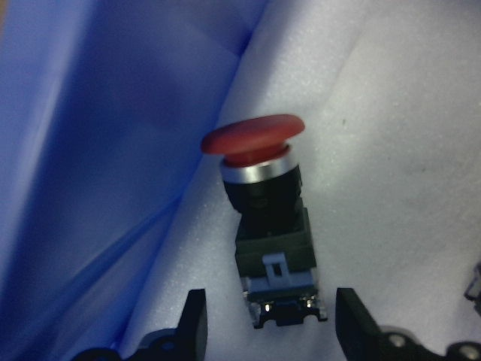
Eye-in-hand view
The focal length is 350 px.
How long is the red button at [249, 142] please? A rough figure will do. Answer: around 4cm
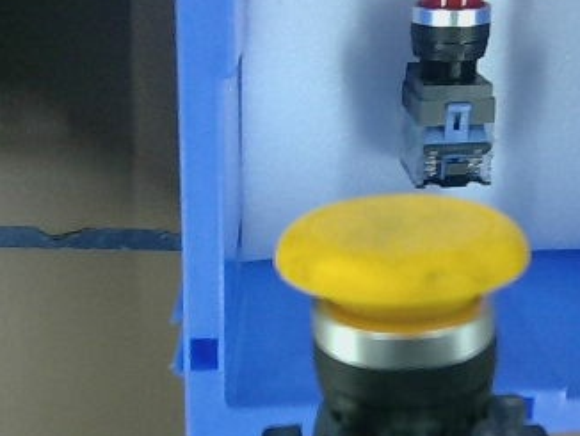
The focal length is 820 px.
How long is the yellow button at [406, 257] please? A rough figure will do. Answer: around 4cm
